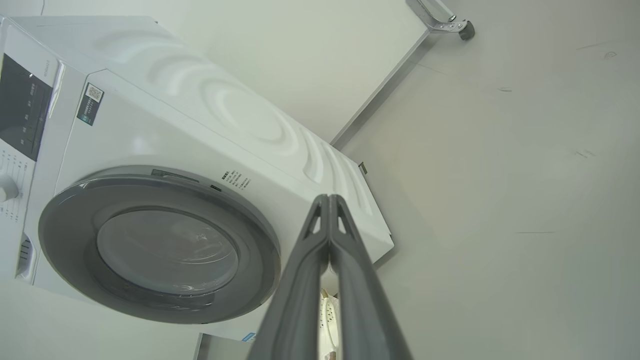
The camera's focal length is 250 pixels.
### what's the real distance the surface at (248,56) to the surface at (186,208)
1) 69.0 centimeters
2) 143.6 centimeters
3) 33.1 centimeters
1

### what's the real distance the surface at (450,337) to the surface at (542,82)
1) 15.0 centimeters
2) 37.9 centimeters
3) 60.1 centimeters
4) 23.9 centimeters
3

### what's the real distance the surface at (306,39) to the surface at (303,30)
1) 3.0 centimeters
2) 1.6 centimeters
1

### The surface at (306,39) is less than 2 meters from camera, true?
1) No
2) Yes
2

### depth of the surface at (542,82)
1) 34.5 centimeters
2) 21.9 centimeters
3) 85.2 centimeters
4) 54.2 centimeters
4

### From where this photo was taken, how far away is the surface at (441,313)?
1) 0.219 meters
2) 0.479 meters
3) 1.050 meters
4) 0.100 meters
2

